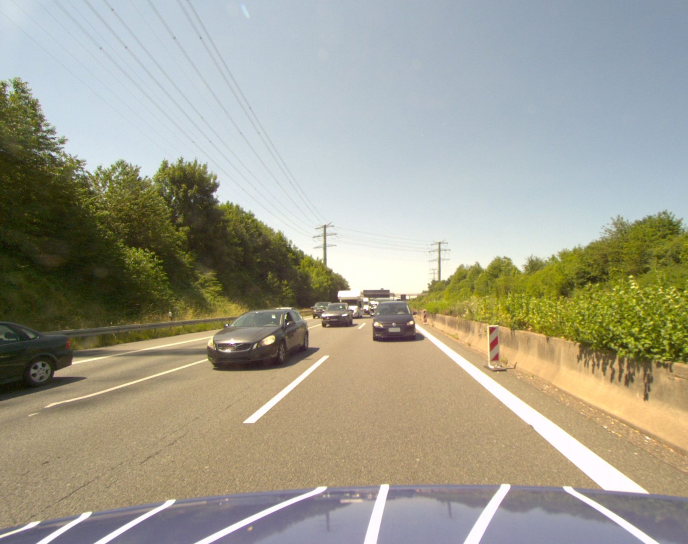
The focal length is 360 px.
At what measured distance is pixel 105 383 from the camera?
28.4 ft

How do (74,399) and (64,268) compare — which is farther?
(64,268)

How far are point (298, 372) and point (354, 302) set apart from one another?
102 feet

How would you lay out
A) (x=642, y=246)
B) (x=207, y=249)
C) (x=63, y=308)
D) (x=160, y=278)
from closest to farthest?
1. (x=63, y=308)
2. (x=160, y=278)
3. (x=642, y=246)
4. (x=207, y=249)

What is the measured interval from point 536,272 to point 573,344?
2742 inches

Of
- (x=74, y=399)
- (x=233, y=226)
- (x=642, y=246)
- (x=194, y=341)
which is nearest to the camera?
(x=74, y=399)

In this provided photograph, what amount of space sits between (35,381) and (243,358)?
12.9ft

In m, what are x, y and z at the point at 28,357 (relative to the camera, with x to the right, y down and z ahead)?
(-6.15, 1.75, 7.75)

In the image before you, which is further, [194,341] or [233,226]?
[233,226]

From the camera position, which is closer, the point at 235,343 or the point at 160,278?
the point at 235,343

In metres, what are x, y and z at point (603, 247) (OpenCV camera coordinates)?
(32.71, -3.11, 41.61)

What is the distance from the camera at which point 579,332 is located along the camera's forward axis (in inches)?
202

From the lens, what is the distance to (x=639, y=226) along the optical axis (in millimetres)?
37426

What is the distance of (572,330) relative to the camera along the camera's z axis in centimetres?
543

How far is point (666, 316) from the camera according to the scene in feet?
12.3

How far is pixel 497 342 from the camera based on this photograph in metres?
7.37

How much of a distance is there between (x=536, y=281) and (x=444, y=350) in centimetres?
5915

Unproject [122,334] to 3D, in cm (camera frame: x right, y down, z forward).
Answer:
(-1031, 307, 1815)

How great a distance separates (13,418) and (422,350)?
9.61 meters

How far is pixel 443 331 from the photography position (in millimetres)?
17269

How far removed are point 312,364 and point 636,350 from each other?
7583mm

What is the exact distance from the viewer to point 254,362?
8665 millimetres

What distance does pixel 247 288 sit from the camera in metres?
49.2
